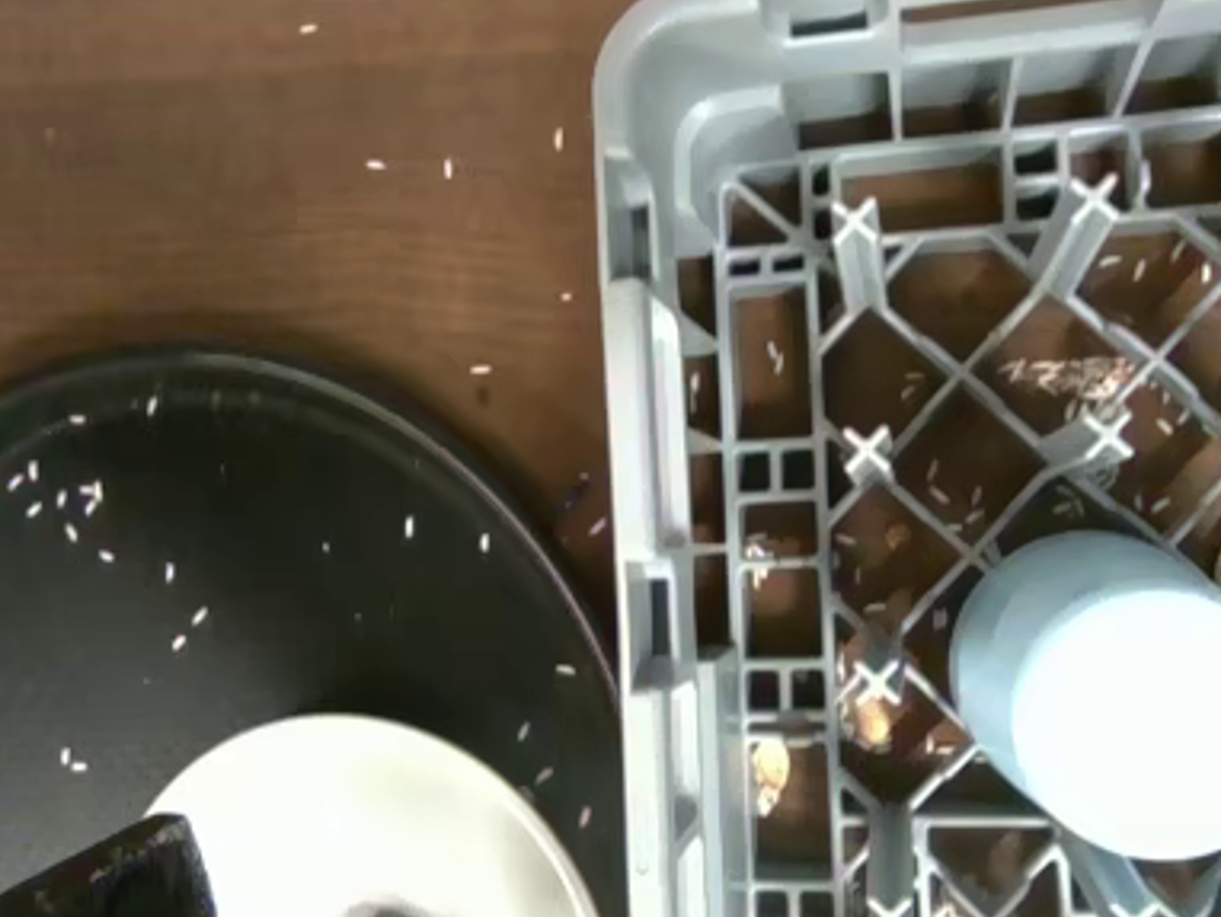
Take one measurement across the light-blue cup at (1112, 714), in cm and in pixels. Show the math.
Physical size ≈ 5.7 cm
Edge pixels: (1038, 804), (1218, 588)
Size in pixels = √((1218 − 1038)² + (804 − 588)²) = 281 px
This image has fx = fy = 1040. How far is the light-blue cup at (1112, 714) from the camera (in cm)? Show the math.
Distance from the camera = focal length × physical size ÷ size in pixels = 1040 × 5.7 ÷ 281 = 21.1 cm
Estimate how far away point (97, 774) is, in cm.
37.7
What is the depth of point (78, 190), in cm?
39.3
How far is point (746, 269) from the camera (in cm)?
33.0
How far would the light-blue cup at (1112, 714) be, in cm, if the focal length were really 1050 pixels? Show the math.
Distance from the camera = focal length × physical size ÷ size in pixels = 1050 × 5.7 ÷ 281 = 21.3 cm
